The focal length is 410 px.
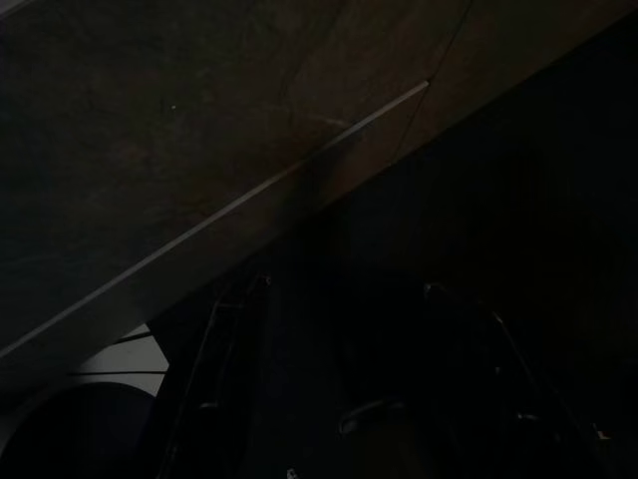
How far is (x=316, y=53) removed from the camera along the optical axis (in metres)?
0.224

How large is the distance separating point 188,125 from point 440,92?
31.2cm

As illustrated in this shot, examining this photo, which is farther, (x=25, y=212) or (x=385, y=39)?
(x=385, y=39)

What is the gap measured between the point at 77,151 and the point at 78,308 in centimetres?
23.6

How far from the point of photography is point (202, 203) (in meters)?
0.316

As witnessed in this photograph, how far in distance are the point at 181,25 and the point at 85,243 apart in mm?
169

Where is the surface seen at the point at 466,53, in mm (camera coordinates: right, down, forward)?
(133, -169, 370)

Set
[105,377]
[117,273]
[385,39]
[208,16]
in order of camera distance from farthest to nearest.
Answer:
[105,377]
[117,273]
[385,39]
[208,16]

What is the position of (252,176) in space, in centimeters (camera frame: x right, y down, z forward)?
(-5.6, -4.9, 32.9)

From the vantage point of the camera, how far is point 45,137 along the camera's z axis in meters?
0.160

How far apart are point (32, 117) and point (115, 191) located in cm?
8.0

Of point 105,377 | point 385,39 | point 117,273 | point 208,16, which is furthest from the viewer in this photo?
point 105,377

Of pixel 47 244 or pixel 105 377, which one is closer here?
pixel 47 244

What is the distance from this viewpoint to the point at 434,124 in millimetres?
555

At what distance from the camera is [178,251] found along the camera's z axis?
38.9cm

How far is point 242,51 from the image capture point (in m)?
0.184

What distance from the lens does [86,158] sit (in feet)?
0.608

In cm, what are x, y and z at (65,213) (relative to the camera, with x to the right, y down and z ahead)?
(-13.7, -1.3, 21.5)

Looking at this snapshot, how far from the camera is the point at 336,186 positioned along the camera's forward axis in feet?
1.786

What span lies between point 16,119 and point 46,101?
12 millimetres

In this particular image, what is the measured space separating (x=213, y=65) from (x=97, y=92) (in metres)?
0.051

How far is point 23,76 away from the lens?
0.131 metres

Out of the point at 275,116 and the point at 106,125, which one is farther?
the point at 275,116
